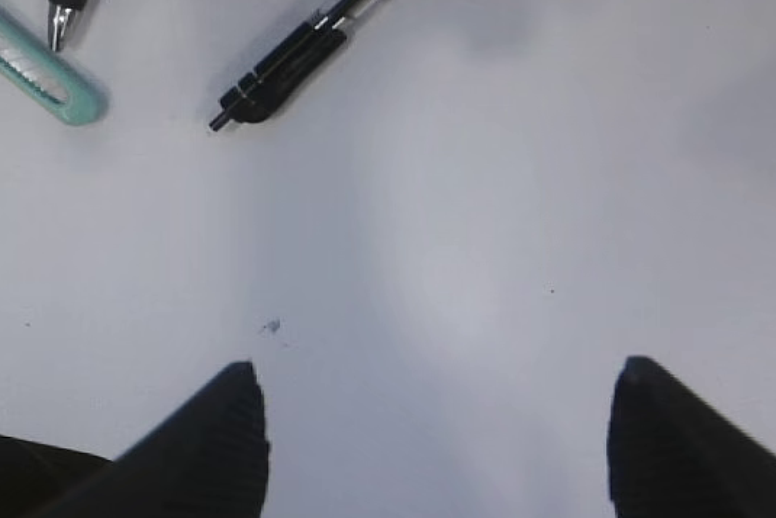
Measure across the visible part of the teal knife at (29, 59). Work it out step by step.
Physical size: about 1.6 cm
Endpoints: (12, 80), (43, 44)
Apparent size = sqrt((43 - 12)^2 + (80 - 44)^2) = 48 px
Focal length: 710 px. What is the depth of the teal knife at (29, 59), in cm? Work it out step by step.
Depth = focal length * physical size / apparent size = 710 * 1.6 / 48 = 23.7 cm
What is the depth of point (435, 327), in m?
0.29
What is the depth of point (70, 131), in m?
0.26
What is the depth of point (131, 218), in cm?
27.0
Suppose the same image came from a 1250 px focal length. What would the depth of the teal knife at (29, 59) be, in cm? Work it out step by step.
Depth = focal length * physical size / apparent size = 1250 * 1.6 / 48 = 41.7 cm
